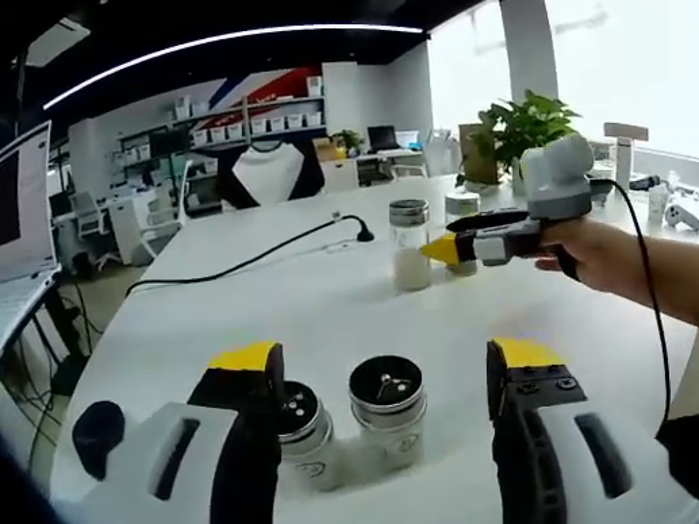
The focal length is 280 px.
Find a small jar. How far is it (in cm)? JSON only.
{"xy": [410, 215], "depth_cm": 36.9}
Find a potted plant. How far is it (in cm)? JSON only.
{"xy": [527, 124], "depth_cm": 81.5}
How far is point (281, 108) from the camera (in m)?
4.57
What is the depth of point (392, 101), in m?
5.25
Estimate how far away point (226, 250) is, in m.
0.60
